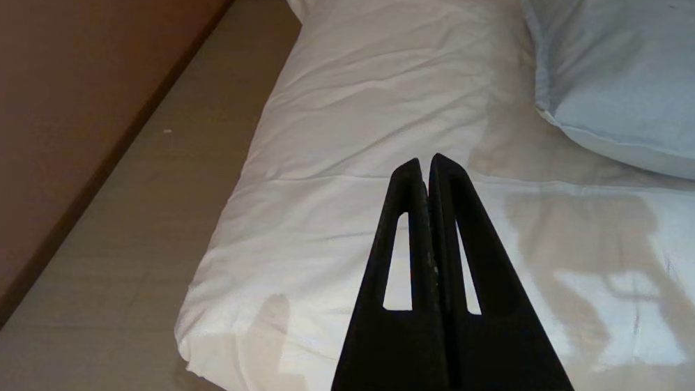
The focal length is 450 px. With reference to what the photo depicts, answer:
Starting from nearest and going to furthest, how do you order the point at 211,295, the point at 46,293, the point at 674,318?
the point at 674,318
the point at 211,295
the point at 46,293

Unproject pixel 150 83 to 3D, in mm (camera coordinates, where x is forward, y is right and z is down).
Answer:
(1650, -683, -391)

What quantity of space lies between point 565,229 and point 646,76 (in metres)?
0.153

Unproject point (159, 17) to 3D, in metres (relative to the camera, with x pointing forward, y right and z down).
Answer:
(1.688, -0.670, -0.643)

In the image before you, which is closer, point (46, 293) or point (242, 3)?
point (46, 293)

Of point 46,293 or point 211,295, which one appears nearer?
point 211,295

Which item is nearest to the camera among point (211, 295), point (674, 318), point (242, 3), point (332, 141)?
point (674, 318)

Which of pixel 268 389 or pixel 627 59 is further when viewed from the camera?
pixel 268 389

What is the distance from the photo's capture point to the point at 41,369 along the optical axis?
3.503 ft

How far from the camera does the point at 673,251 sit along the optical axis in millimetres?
392

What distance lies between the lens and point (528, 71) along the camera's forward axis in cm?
62.6

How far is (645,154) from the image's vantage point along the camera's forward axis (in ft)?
1.235

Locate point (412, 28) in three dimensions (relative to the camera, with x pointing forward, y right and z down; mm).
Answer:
(746, 110, -277)

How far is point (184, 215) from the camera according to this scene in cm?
132.3

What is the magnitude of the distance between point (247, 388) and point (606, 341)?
0.352 m

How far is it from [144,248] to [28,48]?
0.559 m

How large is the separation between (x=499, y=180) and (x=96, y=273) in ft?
3.675

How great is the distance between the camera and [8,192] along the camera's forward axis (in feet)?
3.710

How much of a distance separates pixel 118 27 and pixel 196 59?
40.5cm

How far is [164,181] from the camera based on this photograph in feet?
4.663

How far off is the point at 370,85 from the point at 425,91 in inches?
3.04

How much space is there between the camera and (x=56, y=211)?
127.5 centimetres

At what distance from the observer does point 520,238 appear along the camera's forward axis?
416 millimetres
